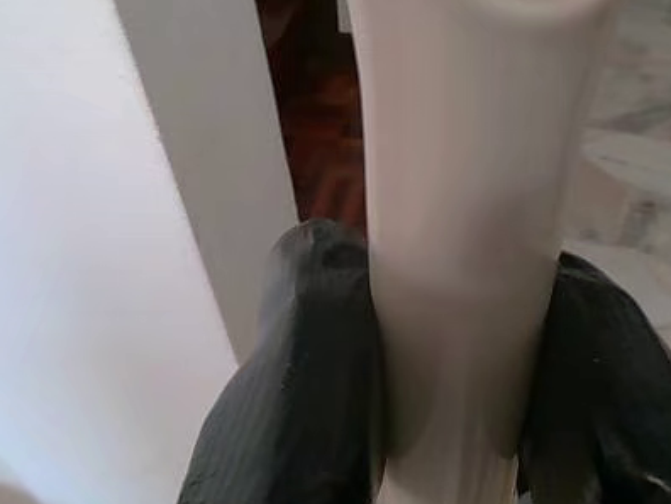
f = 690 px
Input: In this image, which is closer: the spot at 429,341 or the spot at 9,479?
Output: spot at 429,341
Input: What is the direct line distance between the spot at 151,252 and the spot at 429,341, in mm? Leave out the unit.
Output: 338
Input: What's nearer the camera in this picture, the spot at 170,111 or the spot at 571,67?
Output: spot at 571,67
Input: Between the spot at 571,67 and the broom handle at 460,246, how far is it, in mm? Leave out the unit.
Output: 19
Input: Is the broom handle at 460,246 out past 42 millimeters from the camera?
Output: Yes.
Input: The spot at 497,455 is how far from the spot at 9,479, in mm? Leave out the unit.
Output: 680
